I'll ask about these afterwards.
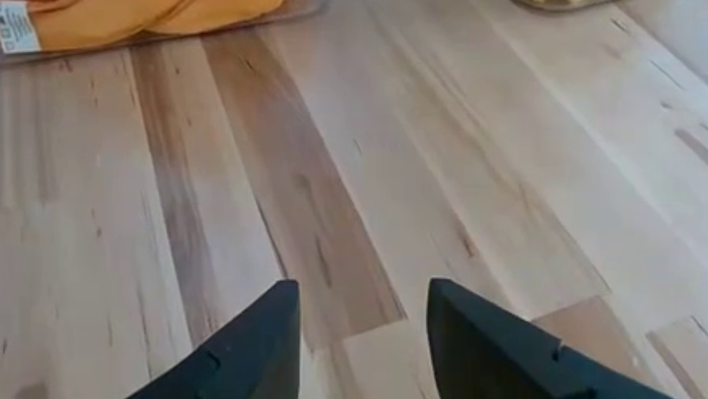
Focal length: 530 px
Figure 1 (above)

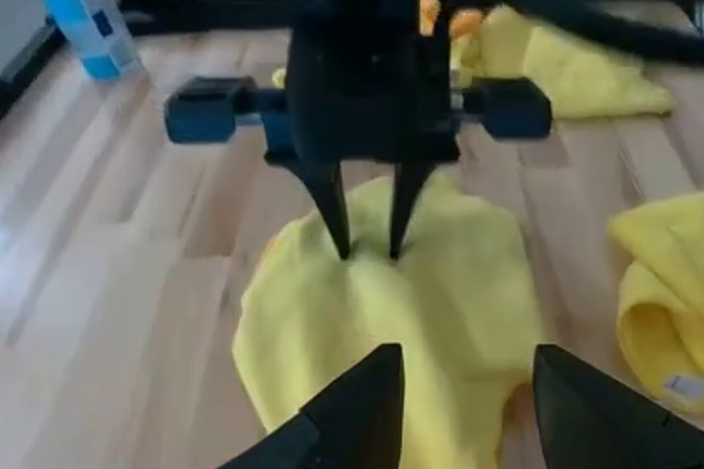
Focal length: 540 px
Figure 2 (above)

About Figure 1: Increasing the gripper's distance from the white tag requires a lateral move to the right.
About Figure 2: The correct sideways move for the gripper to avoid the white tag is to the left.
